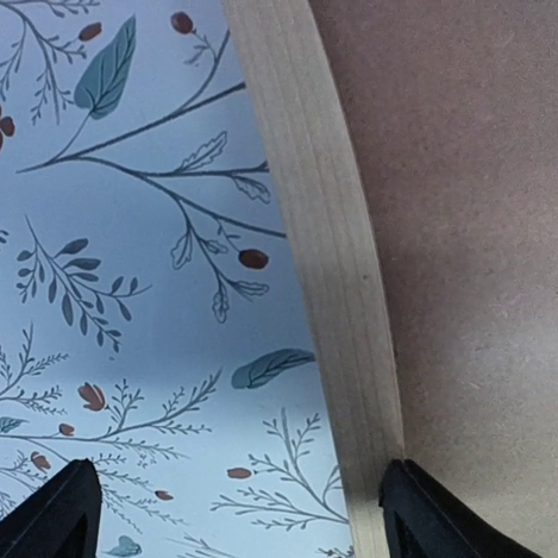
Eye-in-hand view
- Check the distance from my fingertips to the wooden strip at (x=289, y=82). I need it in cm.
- about 9.4 cm
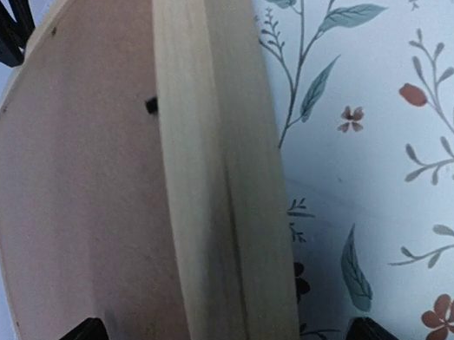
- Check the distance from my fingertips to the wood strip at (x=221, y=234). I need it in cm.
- about 4.7 cm
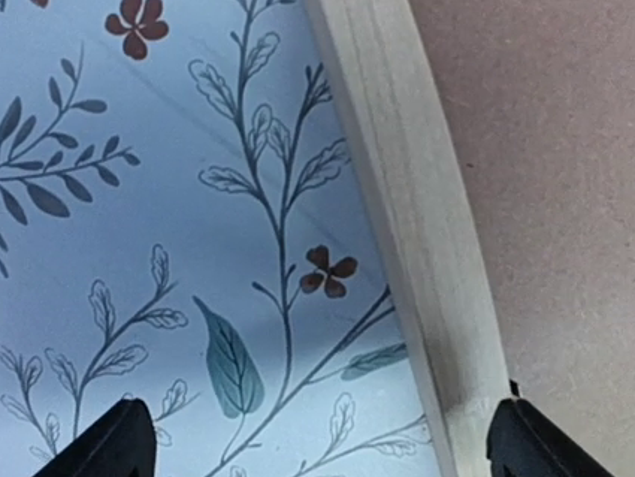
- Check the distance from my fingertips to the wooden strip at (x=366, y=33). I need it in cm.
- about 8.0 cm
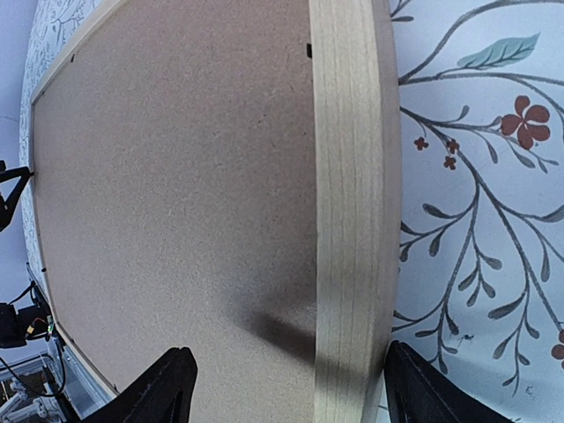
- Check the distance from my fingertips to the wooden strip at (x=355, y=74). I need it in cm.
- about 9.3 cm
